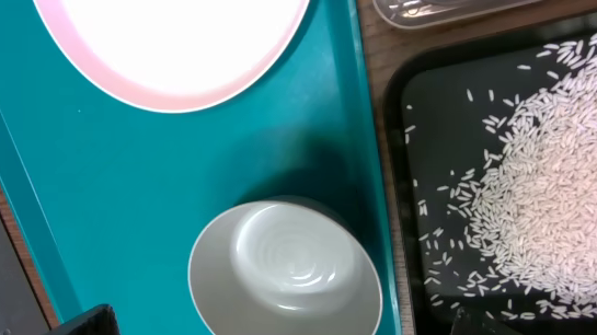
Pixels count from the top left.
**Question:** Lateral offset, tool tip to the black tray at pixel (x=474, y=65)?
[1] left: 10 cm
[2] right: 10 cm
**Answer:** [2] right: 10 cm

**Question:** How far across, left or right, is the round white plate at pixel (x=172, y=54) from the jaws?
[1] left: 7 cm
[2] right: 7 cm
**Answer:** [1] left: 7 cm

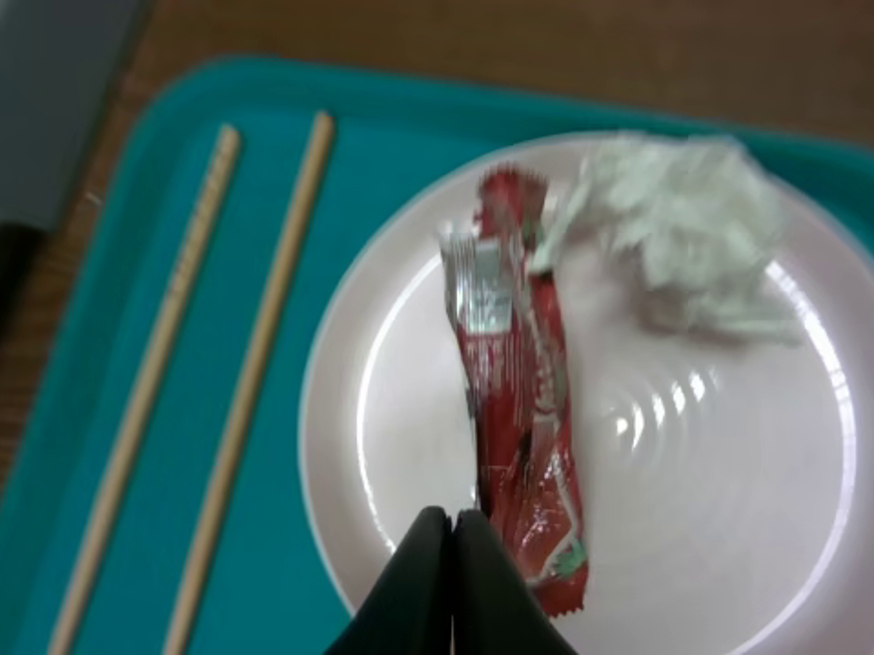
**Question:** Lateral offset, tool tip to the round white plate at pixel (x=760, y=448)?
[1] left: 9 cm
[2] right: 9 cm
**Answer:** [2] right: 9 cm

